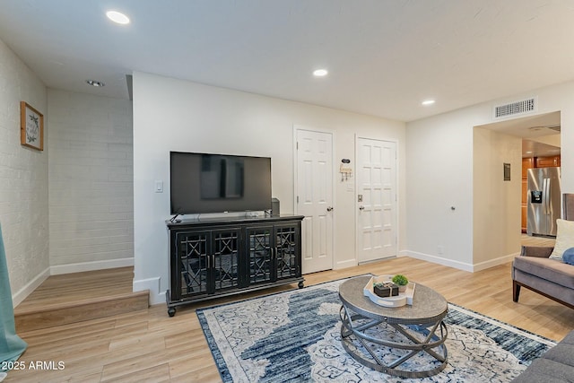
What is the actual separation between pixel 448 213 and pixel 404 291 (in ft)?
9.63

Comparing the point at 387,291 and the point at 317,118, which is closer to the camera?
the point at 387,291

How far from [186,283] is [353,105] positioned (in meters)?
3.32

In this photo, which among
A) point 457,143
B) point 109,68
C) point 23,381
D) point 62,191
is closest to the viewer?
point 23,381

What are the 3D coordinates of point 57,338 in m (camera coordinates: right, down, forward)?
(-1.97, 1.26, 2.27)

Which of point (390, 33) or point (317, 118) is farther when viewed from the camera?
point (317, 118)

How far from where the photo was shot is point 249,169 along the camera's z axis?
3.28 metres

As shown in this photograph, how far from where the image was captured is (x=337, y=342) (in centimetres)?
215

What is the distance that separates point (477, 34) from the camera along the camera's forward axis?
2166 millimetres

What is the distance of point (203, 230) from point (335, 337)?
1.63m

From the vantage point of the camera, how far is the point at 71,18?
200cm

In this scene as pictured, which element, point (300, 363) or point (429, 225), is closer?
point (300, 363)

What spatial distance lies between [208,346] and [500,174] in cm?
506

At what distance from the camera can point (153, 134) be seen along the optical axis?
2951 millimetres

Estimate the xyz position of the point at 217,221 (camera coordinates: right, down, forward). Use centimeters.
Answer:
(-74, 33, 283)

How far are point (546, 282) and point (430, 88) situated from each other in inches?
95.0

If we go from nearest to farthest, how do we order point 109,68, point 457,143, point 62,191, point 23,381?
point 23,381, point 109,68, point 62,191, point 457,143

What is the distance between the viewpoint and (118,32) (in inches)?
85.5

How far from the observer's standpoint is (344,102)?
12.8ft

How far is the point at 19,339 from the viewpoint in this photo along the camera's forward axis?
2078mm

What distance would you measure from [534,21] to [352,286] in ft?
8.17

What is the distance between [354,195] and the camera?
4.39 m

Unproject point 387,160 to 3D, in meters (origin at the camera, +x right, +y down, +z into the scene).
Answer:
(1.83, -0.57, 4.79)
